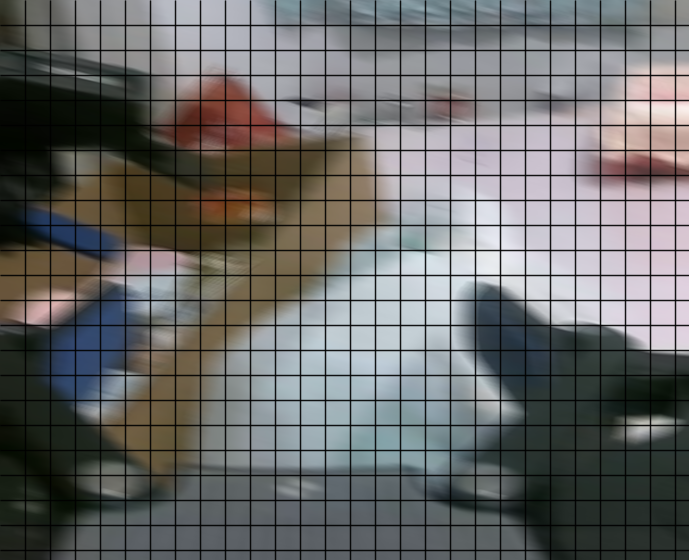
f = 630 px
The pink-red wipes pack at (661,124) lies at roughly 54.7 centimetres from the camera.
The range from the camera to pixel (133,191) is 66.3 centimetres.
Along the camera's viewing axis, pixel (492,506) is 6.1 centimetres out.
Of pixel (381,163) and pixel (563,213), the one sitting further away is pixel (381,163).
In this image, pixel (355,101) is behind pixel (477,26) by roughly 29.7 centimetres.
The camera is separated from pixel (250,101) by 180.6 centimetres.
